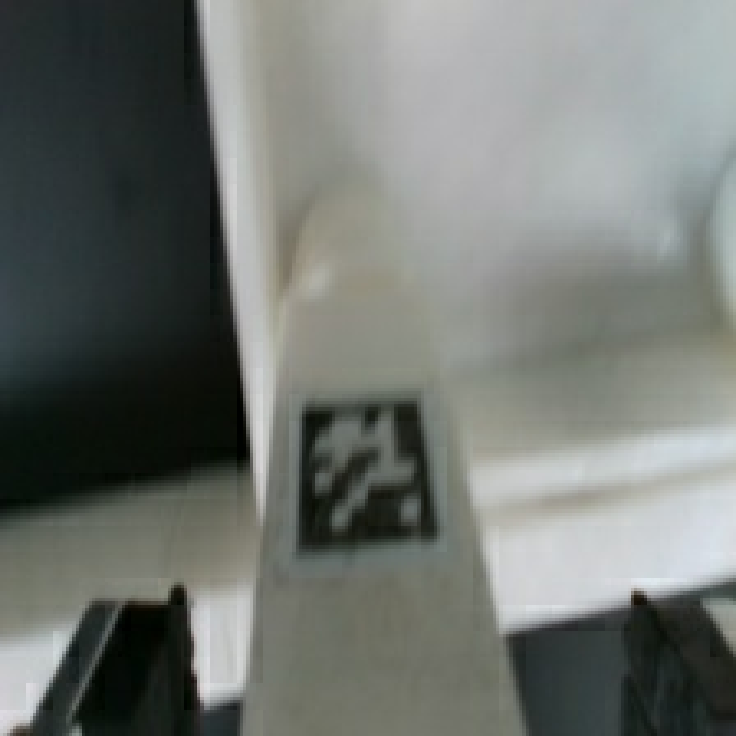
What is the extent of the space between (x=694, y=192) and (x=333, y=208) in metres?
0.100

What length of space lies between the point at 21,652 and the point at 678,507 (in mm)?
177

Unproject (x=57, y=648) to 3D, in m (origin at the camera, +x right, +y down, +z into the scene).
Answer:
(-0.084, 0.043, 0.139)

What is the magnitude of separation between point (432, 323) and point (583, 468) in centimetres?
4.6

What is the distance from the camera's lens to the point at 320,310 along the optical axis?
4.31 inches

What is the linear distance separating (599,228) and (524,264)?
0.84 inches

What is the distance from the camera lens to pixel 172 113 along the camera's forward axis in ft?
0.431

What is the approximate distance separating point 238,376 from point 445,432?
84mm

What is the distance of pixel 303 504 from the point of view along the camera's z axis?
3.15 inches

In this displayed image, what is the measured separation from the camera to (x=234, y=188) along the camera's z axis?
0.108 m

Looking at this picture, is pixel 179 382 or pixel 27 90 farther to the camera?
pixel 179 382

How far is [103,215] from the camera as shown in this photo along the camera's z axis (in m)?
0.138

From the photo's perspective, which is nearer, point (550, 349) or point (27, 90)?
point (27, 90)

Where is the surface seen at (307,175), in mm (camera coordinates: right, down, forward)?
(-17, -28, 137)

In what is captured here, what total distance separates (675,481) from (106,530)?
0.160 m

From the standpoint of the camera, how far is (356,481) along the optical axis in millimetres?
82

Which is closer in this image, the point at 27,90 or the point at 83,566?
the point at 27,90

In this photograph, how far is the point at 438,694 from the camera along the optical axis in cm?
6.2

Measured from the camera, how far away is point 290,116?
132 mm

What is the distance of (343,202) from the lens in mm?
139

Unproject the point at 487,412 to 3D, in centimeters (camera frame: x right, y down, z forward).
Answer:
(3.3, 0.8, 14.9)
